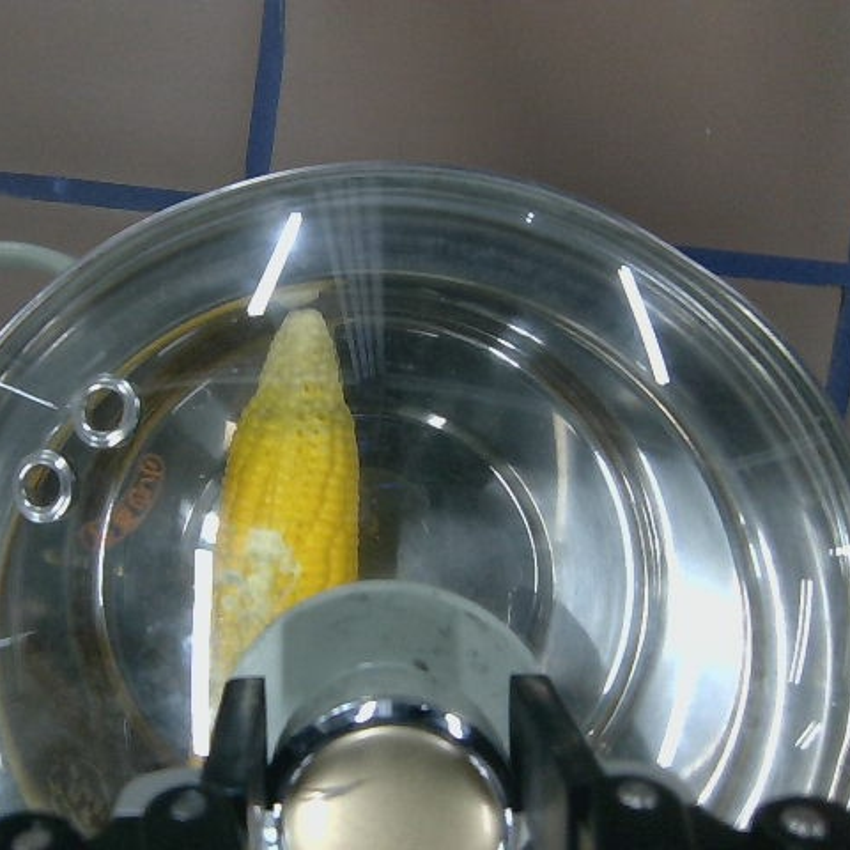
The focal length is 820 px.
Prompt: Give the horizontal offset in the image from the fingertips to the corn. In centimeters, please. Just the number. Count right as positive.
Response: -2.3

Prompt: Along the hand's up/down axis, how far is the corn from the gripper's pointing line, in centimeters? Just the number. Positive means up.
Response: 2.5

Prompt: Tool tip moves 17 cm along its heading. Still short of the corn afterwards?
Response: no

